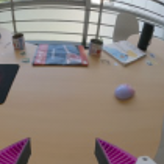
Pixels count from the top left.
what depth is the wooden table at (60,119) at
1. 268 millimeters
2. 737 millimeters
3. 162 millimeters
4. 444 millimeters
4
Tell me which of the small purple-grey mouse at (124,92) and the dark cup at (94,47) is more distant from the lens.
1. the small purple-grey mouse
2. the dark cup
2
Let me check the distance from the small purple-grey mouse at (124,92) to the wooden table at (60,119).
1. 573 millimeters
2. 131 millimeters
3. 274 millimeters
4. 63 millimeters
3
what is distance of the point at (135,117) to the camera
1. 489 millimeters
2. 254 millimeters
1
